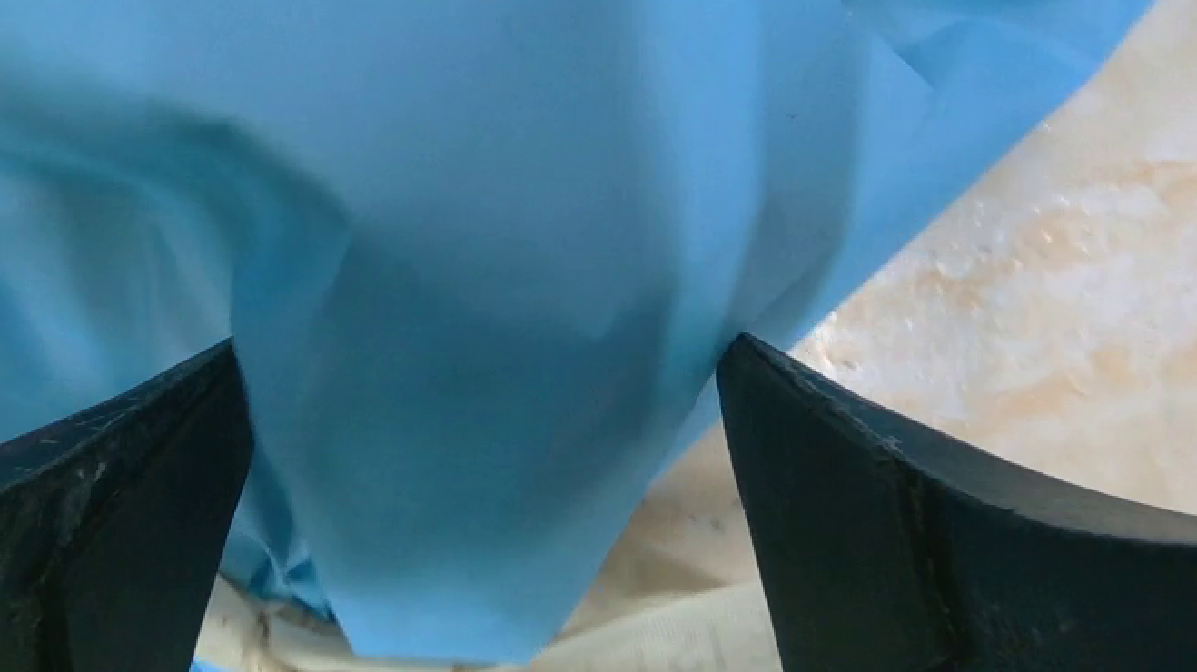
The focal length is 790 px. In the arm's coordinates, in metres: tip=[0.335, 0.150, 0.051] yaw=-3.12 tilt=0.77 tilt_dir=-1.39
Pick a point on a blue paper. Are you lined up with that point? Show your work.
Blue paper: pixel (464, 95)
Going straight down, the gripper lands at: (490, 349)
Gap right in the image ~ -0.003 m
Gap up in the image ~ 0.046 m
Image right, in the arm's axes = (cos(yaw), sin(yaw)) = (cos(-3.12), sin(-3.12)) = (-1.000, -0.022)
Image up, in the arm's axes = (-sin(yaw), cos(yaw)) = (0.022, -1.000)
Move = gap right * image right + gap up * image up = -0.003 * (-1.000, -0.022) + 0.046 * (0.022, -1.000) = (0.004, -0.046) m
Goal = tip + move = (0.335, 0.150) + (0.004, -0.046) = (0.339, 0.104) m
Distance to move = sqrt(0.004**2 + (-0.046)**2) = 0.046 m
Lined up (within 0.02 m)? 0.046 >= 0.02, so no
